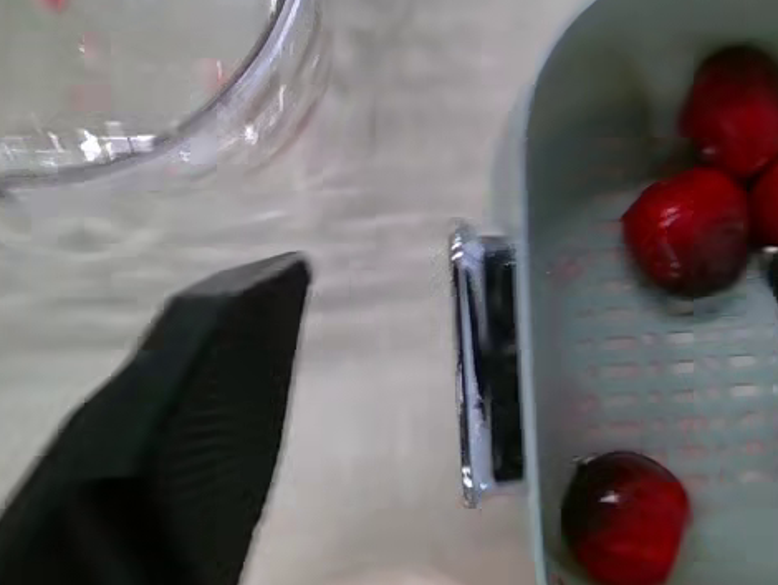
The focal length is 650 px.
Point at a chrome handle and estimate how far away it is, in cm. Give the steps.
Pixel: (484, 259)
Edge pixels: (480, 238), (494, 493)
Size in pixels = sqrt((494 - 480)^2 + (493 - 238)^2) = 255 px
Real size: about 4.0 cm
Depth = focal length * real size / size in pixels = 650 * 4.0 / 255 = 10.2 cm
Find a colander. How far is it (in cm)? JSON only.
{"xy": [656, 403], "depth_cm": 16.3}
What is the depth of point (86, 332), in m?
0.159
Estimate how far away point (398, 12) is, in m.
0.164
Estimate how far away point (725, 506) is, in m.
0.163
